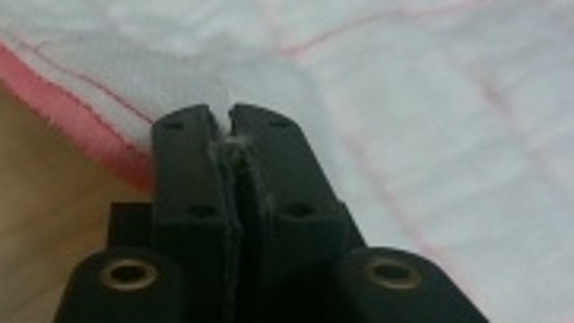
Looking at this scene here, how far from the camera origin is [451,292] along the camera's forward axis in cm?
7.5

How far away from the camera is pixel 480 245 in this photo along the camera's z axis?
17.4cm

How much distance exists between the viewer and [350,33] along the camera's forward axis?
0.666ft

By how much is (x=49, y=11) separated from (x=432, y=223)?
0.109 metres

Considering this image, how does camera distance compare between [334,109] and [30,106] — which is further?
[334,109]

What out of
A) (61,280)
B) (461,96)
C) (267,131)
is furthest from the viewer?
(461,96)

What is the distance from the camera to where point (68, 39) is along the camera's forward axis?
0.536 feet

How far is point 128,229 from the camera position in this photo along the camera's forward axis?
88mm

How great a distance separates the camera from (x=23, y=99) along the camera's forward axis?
5.69 inches

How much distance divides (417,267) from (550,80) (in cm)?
15.2

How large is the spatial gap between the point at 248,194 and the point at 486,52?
14.4 centimetres

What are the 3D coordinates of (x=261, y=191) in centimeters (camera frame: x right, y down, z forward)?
(-0.3, 0.4, 8.7)

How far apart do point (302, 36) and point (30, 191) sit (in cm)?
9.0

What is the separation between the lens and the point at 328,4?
20.7 cm

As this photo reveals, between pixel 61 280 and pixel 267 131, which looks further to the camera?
pixel 61 280

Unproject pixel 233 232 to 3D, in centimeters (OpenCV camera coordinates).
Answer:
(-0.7, 0.9, 8.3)

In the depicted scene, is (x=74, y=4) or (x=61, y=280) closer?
(x=61, y=280)

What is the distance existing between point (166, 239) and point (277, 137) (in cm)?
2.9

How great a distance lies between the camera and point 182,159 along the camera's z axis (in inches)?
3.73

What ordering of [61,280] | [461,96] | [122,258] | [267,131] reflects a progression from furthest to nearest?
[461,96] → [61,280] → [267,131] → [122,258]

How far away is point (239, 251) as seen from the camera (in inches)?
3.54

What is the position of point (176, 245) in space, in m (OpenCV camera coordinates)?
(-0.013, 0.010, 0.080)
